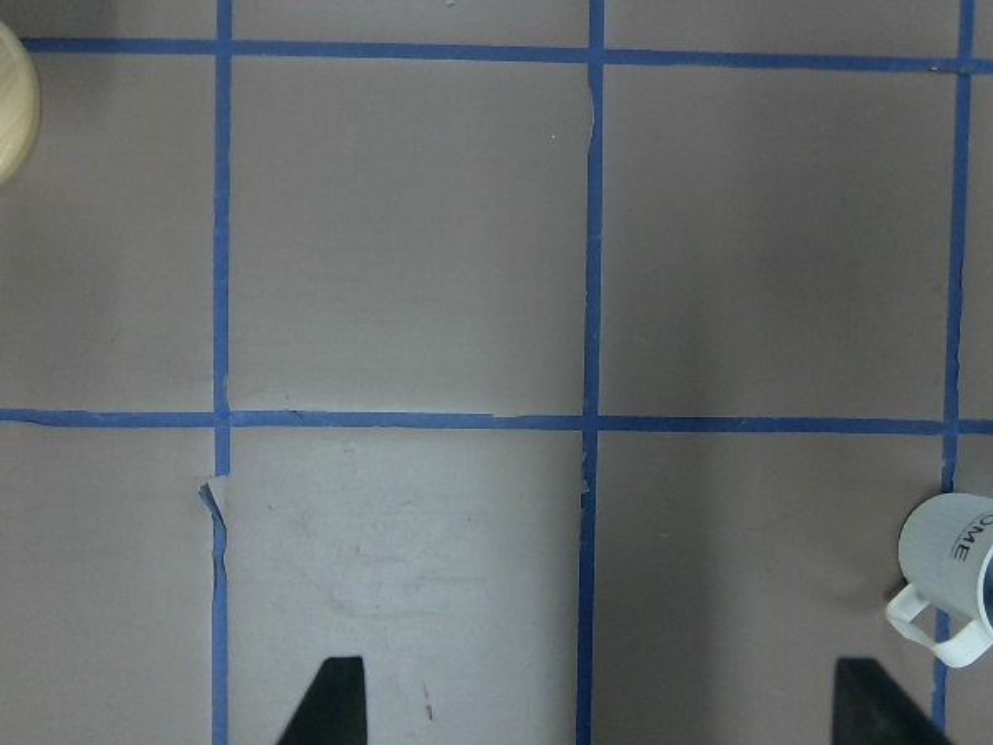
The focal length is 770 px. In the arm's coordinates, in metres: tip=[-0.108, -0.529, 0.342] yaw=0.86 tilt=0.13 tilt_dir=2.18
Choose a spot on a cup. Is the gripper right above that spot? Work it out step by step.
Cup: at (980, 555)
Where the gripper would land: (541, 494)
Gap right in the image ≈ 0.237 m
Gap up in the image ≈ -0.029 m
Image right, in the arm's axes = (cos(yaw), sin(yaw)) = (cos(0.86), sin(0.86)) = (0.652, 0.758)
Image up, in the arm's axes = (-sin(yaw), cos(yaw)) = (-0.758, 0.652)
Move = gap right × image right + gap up × image up = 0.237 × (0.652, 0.758) + (-0.029) × (-0.758, 0.652) = (0.177, 0.161) m
Target = tip + move = (-0.108, -0.529) + (0.177, 0.161) = (0.069, -0.368) m
Length of the move = √(0.177² + 0.161²) = 0.239 m
Lined up (within 0.02 m)? 0.239 ≥ 0.02, so no
